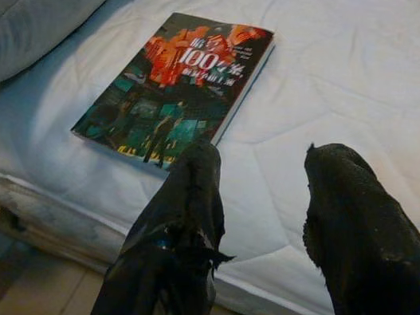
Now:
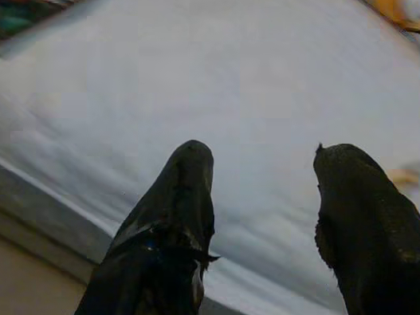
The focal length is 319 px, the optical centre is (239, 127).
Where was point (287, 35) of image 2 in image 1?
out of view
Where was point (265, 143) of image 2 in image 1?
out of view
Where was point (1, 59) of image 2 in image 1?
hidden
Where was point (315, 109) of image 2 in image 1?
out of view
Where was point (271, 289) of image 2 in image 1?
out of view
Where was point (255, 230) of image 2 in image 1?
out of view
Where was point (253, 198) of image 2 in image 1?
out of view
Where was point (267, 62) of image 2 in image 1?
out of view
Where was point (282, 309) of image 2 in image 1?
out of view
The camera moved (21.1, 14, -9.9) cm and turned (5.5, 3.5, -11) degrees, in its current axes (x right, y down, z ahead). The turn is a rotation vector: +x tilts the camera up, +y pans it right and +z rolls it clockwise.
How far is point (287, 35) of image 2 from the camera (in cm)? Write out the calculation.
In image 1: out of view, so can't triangulate
Depth by eye: about 46.4 cm
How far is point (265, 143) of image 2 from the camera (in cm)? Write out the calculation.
In image 1: out of view, so can't triangulate
Depth by eye: about 32.9 cm
